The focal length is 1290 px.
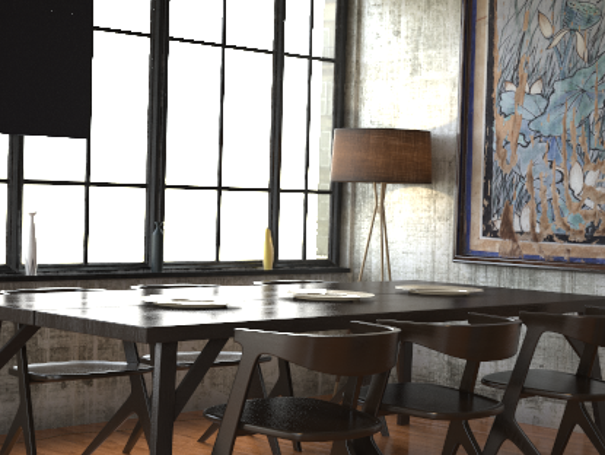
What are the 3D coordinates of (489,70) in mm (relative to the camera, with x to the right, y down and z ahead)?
(1334, -1122, 9362)

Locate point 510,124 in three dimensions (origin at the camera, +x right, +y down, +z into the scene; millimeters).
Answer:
(1470, -725, 9231)

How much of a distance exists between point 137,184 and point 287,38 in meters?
1.83

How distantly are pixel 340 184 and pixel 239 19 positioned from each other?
63.7 inches

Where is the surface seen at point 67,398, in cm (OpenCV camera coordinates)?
(-154, 112, 840)

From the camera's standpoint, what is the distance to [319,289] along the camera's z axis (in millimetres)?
7740

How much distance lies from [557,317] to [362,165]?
2.88 m

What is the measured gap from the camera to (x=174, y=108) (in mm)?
9097

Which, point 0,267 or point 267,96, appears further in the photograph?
point 267,96

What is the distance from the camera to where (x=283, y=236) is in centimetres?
993

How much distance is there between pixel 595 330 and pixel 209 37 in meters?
3.92

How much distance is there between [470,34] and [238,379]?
4.86m

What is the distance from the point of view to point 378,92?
33.4 feet

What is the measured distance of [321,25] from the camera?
10.1m

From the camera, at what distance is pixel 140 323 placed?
5.39 m

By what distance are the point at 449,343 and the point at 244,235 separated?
154 inches

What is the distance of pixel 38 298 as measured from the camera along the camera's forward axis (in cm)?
645

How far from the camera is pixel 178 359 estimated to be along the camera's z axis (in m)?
7.45

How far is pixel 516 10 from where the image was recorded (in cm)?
921

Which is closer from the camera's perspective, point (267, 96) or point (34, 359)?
point (34, 359)
